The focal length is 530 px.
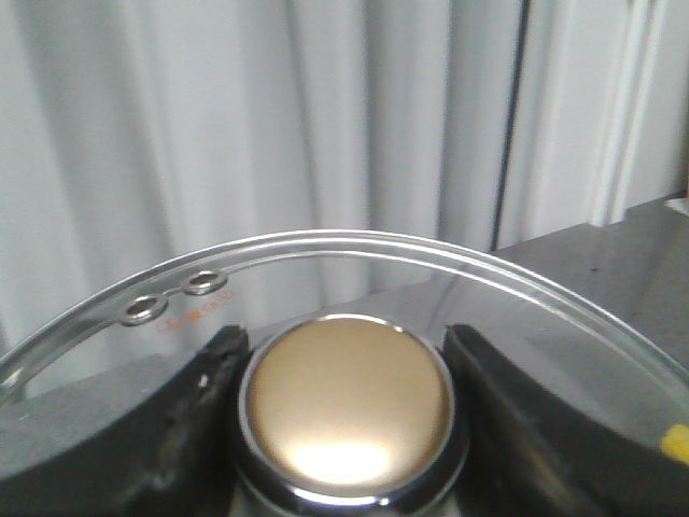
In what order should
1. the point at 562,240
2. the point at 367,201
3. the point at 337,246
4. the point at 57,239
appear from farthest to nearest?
the point at 562,240 > the point at 367,201 > the point at 57,239 > the point at 337,246

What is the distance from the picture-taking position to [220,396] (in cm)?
8.9

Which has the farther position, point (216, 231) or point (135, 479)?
point (216, 231)

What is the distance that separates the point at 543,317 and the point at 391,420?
15.3 cm

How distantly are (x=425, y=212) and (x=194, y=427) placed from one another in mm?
640

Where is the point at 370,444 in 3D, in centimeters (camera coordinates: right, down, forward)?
(0.4, 3.3, 8.4)

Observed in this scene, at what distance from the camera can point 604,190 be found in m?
0.82

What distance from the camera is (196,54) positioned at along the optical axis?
1.526ft

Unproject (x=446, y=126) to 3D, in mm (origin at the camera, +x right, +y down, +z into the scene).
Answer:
(126, -138, 663)

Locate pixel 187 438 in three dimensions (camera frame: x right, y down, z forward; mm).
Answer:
(-22, 29, 76)

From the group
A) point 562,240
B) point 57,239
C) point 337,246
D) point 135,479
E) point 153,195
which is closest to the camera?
point 135,479

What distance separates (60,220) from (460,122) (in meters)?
0.49

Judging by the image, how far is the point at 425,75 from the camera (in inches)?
24.41

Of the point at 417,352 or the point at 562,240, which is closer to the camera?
the point at 417,352

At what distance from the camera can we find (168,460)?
0.228 ft

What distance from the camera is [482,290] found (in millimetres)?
230

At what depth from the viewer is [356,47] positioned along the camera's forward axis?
0.54m

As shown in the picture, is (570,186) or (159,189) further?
(570,186)

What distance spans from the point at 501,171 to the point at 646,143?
26.6 cm

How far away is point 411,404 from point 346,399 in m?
0.01

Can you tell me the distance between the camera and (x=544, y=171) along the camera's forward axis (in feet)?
2.54

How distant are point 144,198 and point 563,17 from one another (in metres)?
0.55

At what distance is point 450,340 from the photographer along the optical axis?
0.10 m
